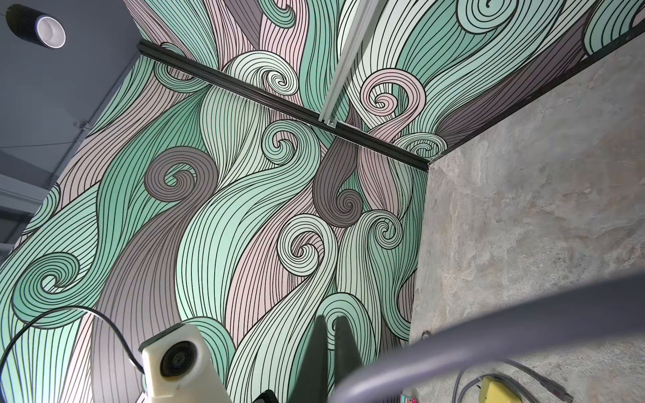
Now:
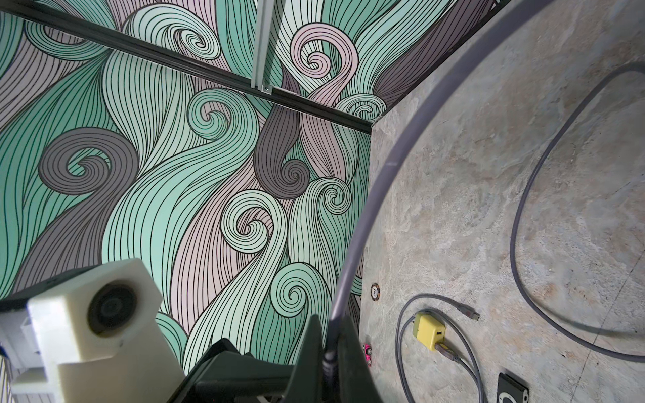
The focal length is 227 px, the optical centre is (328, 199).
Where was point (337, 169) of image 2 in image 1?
[390, 203]
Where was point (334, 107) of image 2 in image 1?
[392, 143]
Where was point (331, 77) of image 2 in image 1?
[394, 115]
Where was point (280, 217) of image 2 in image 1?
[331, 244]
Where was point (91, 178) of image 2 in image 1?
[180, 189]
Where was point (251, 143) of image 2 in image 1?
[312, 170]
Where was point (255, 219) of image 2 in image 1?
[308, 243]
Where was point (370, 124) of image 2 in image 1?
[427, 161]
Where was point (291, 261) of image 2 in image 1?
[338, 290]
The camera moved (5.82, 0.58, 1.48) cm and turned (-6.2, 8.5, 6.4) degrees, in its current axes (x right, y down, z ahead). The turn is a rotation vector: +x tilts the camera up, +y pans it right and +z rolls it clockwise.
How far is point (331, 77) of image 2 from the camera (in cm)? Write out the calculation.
Match in image 1: (394, 115)
Lens distortion: small, but non-square pixels can throw off triangulation
Depth by eye ≈ 61.7 cm
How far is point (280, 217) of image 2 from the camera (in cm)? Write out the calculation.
Match in image 1: (331, 244)
Lens distortion: small
With the camera's turn undone = (331, 244) rotated by (6.2, -8.5, -6.4) degrees = (301, 220)
Shift in x = 301 - 280 = 21 px
Pixels from centre = 301 - 328 = -27 px
Depth = (focal length * move right - pixels from centre * move ahead) / shift = (227 * 5.82 - (-27) * 1.48) / 21 = (1321.14 - (-39.96)) / 21 = 1361.1 / 21 = 64.8 cm
